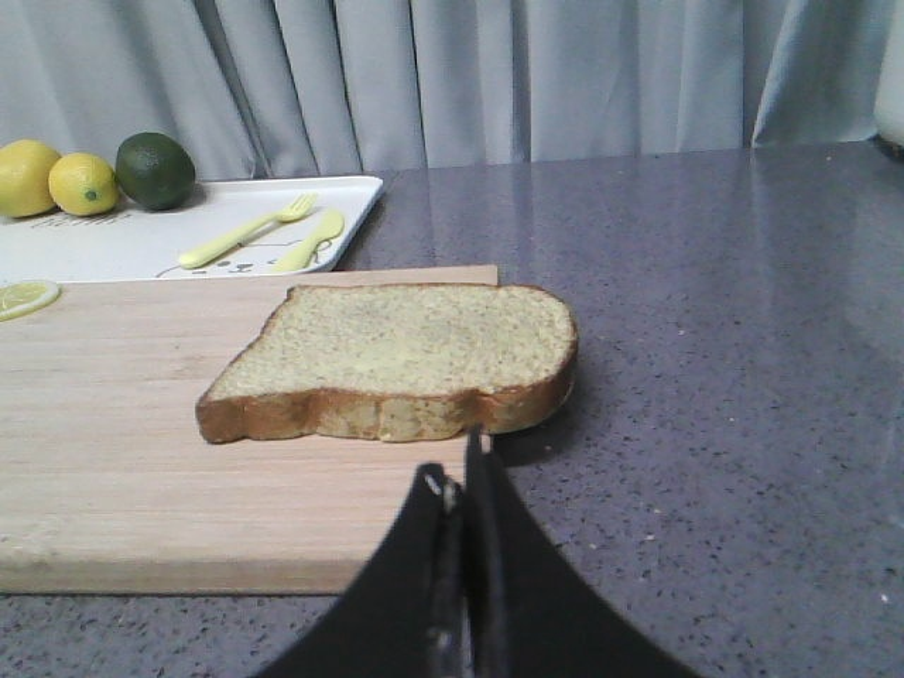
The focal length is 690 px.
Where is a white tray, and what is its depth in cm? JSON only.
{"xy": [141, 240], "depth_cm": 56.6}
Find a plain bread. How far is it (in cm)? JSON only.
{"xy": [401, 362], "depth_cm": 27.4}
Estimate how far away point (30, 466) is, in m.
0.26
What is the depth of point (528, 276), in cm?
44.5
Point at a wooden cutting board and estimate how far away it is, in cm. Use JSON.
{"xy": [127, 452], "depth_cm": 26.4}
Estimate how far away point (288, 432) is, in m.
0.26
